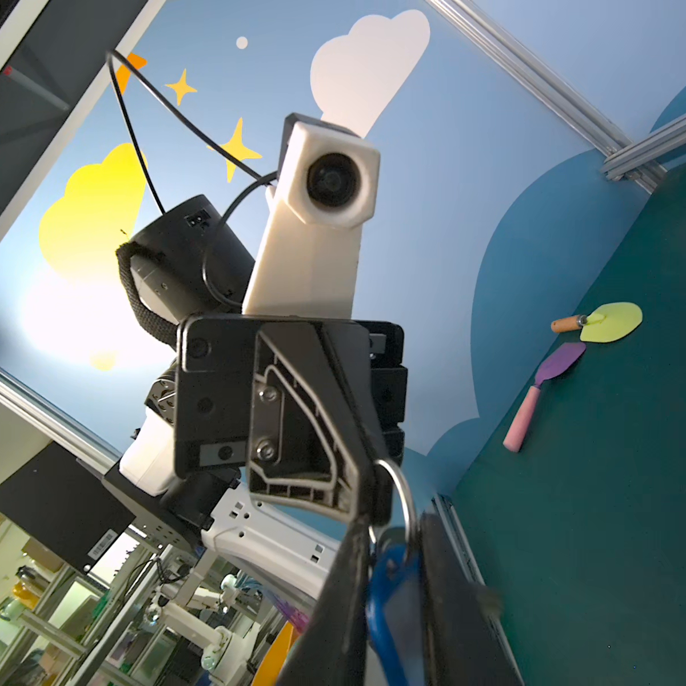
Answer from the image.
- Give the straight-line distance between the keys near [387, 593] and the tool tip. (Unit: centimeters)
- 1.7 centimeters.
